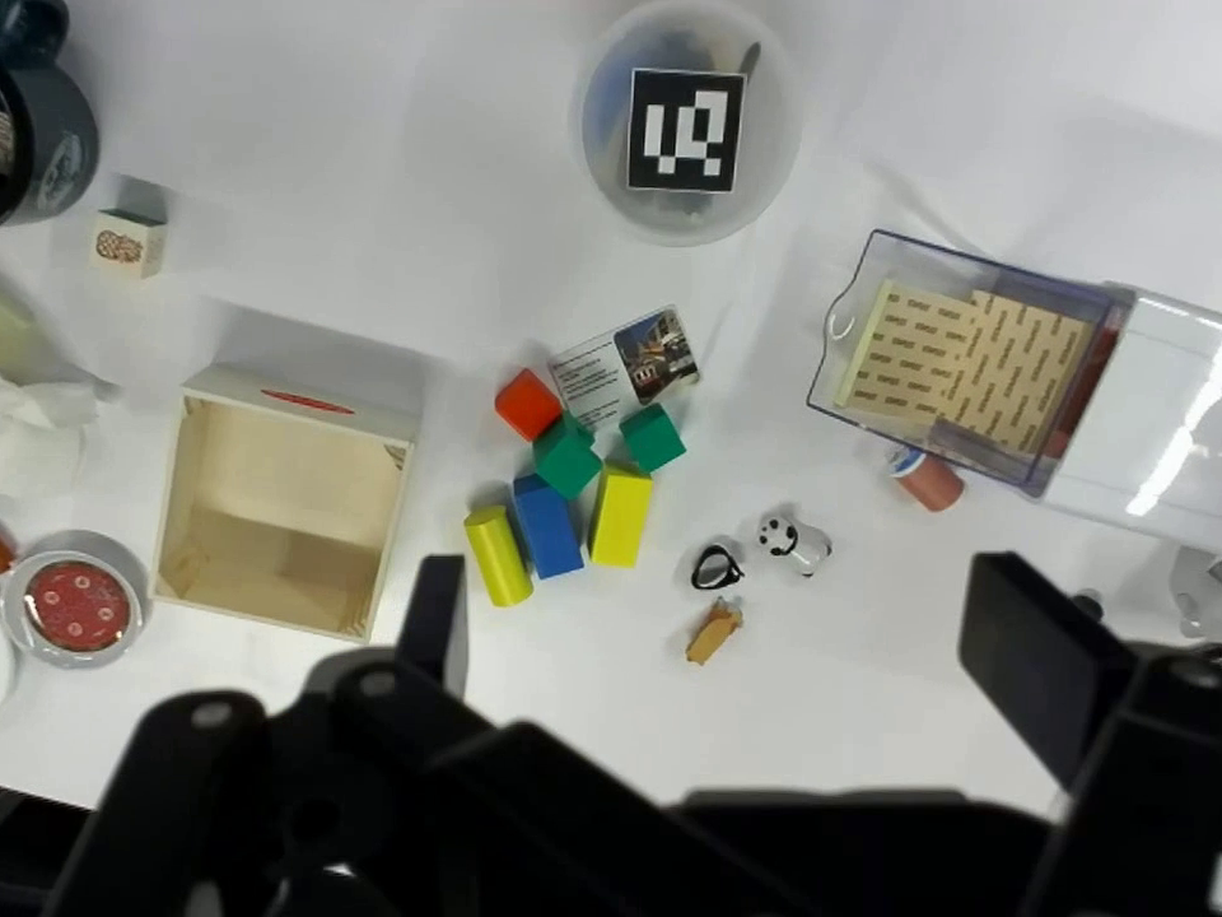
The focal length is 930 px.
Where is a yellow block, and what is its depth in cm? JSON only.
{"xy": [624, 485], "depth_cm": 57.3}
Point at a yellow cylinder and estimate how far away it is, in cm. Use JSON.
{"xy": [489, 530], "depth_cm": 57.7}
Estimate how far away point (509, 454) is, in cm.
59.5
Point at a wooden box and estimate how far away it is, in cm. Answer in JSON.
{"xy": [290, 454], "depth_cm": 58.3}
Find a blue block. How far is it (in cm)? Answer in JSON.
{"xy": [540, 504], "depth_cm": 57.2}
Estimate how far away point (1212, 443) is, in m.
0.468
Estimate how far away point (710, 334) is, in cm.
57.7
